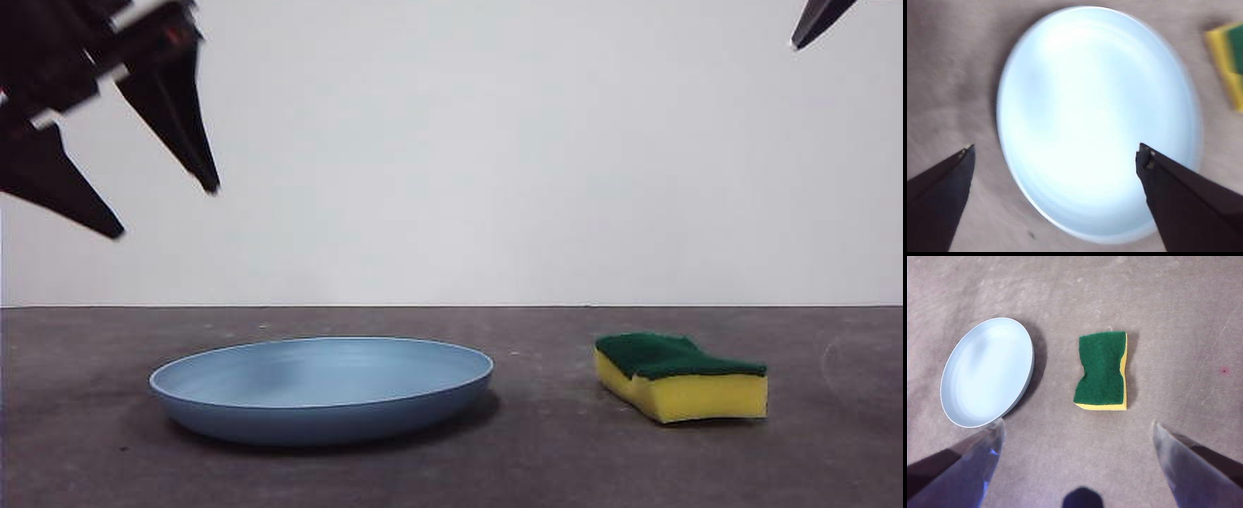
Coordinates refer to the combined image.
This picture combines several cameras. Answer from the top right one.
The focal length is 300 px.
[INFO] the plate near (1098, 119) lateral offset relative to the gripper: 1.6 inches right
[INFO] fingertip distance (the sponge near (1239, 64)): 12.7 inches
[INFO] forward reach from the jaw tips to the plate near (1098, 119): 5.8 inches
